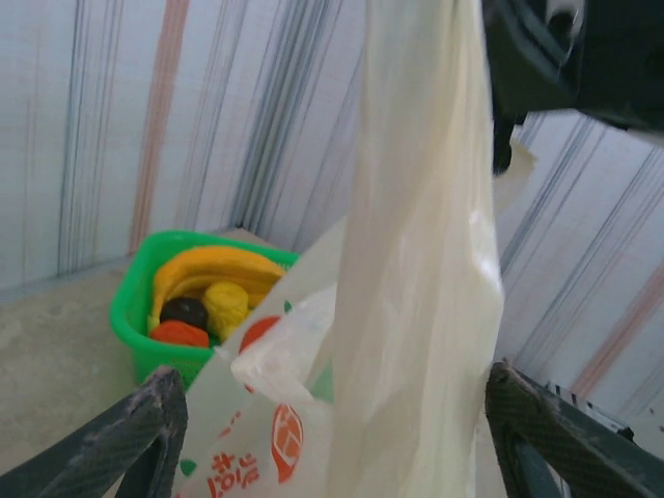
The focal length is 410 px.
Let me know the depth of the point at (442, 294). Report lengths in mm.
about 95 millimeters

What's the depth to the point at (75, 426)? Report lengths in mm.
about 386 millimeters

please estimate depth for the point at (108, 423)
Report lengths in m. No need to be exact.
about 0.06 meters

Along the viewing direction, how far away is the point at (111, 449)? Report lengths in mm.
about 63 millimeters

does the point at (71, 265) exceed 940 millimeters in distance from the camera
no

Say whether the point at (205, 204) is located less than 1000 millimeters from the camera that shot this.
yes

